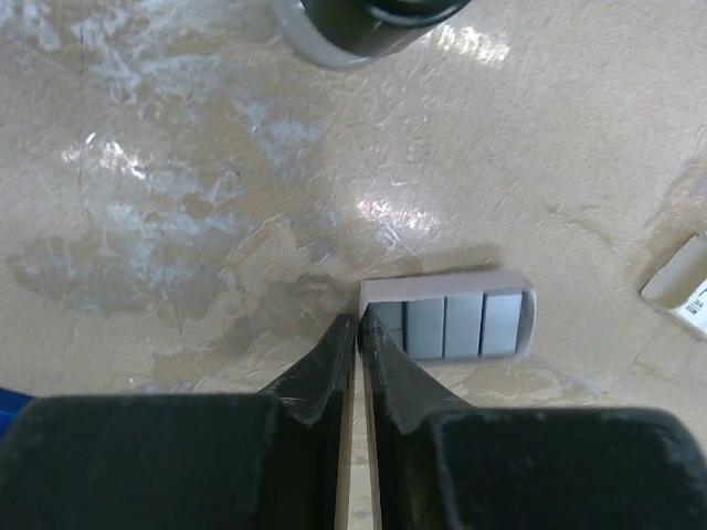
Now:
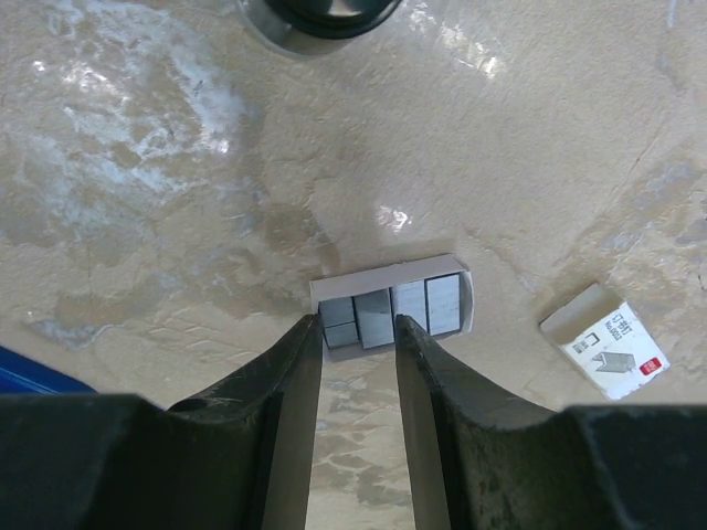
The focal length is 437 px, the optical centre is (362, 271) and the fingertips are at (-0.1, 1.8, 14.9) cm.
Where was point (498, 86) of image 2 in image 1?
[557, 50]
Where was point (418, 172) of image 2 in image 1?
[488, 159]
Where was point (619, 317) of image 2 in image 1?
out of view
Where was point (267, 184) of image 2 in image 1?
[339, 205]
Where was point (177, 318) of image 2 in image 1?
[269, 358]
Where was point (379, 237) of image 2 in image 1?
[458, 235]
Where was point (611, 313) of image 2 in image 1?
out of view
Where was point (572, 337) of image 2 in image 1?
[683, 298]
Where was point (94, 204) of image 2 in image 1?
[175, 261]
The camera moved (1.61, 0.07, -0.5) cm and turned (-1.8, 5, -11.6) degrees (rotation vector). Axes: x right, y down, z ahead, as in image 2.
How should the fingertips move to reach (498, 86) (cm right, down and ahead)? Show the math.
In image 1: (557, 50)
Lens distortion: small
With the camera's turn undone = (557, 50) rotated by (1.8, -5, 11.6) degrees = (556, 81)
Shift in x = 556 - 498 = 58 px
Pixels from centre = 556 - 362 = 194 px
Depth = (focal length * move right - pixels from centre * move ahead) / shift = (437 * 1.61 - 194 * (-0.5)) / 58 = (703.57 - (-97)) / 58 = 800.57 / 58 = 13.8 cm
Right of the camera = (x - centre x) * depth / focal length = (498 - 362) * 13.8 / 437 = 4.3 cm
Down from the camera = (y - centre y) * depth / focal length = (86 - 271) * 13.8 / 437 = -5.8 cm
Offset = (right, down, depth) - fingertips = (4.3, -5.8, 13.8) - (-0.1, 1.8, 14.9) = (4.4, -7.6, -1.1) cm
Would closing now pinch that exact spot? no
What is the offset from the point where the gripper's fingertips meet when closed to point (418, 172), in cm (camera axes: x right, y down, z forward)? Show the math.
In image 1: (488, 159)
Lens distortion: small
With the camera's turn undone = (488, 159) rotated by (1.8, -5, 11.6) degrees = (469, 171)
Shift in x = 469 - 418 = 51 px
Pixels from centre = 469 - 362 = 107 px
Depth = (focal length * move right - pixels from centre * move ahead) / shift = (437 * 1.61 - 107 * (-0.5)) / 51 = (703.57 - (-53.5)) / 51 = 757.07 / 51 = 14.8 cm
Right of the camera = (x - centre x) * depth / focal length = (418 - 362) * 14.8 / 437 = 1.9 cm
Down from the camera = (y - centre y) * depth / focal length = (172 - 271) * 14.8 / 437 = -3.4 cm
Offset = (right, down, depth) - fingertips = (1.9, -3.4, 14.8) - (-0.1, 1.8, 14.9) = (2.0, -5.2, -0.1) cm
Would closing now pinch that exact spot? no
